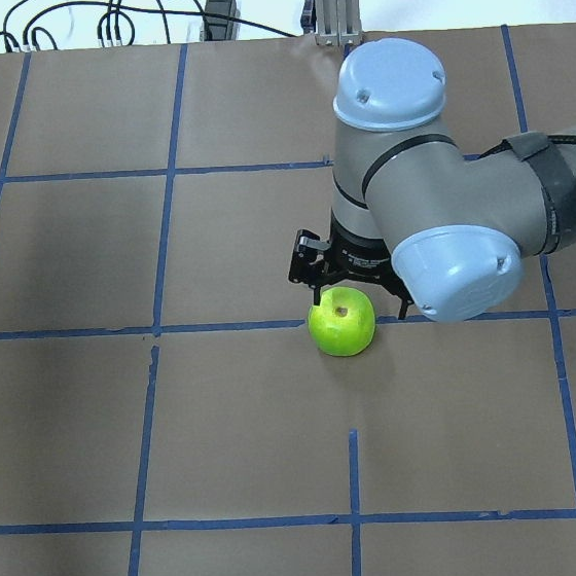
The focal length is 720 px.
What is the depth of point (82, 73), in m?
1.085
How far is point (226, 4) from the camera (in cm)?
120.9
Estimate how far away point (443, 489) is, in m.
0.795
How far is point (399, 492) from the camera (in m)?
0.796
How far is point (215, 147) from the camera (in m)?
1.002
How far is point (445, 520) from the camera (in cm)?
77.6
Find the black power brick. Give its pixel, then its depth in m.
(216, 29), 1.168 m
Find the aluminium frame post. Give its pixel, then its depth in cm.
(337, 19), 102.6 cm
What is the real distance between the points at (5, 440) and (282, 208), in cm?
44.4
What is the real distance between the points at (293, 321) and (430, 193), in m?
0.440
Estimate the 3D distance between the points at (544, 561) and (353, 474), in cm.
22.2
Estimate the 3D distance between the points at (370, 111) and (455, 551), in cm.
48.8
